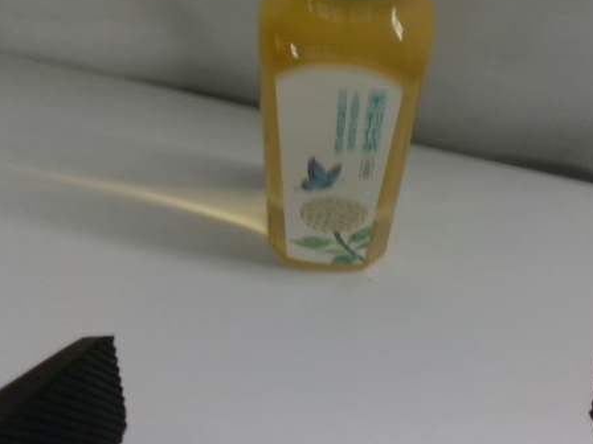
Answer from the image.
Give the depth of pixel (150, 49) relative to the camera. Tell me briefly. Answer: Its depth is about 38.3 centimetres.
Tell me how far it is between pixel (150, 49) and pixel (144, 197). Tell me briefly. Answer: I'd say 10.7 centimetres.
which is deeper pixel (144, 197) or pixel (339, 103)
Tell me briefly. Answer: I'd go with pixel (144, 197).
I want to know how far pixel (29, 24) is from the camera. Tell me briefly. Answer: That's 39.2 centimetres.
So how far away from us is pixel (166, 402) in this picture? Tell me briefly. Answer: It's 26.2 centimetres away.
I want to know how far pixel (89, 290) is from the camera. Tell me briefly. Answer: That's 29.6 centimetres.
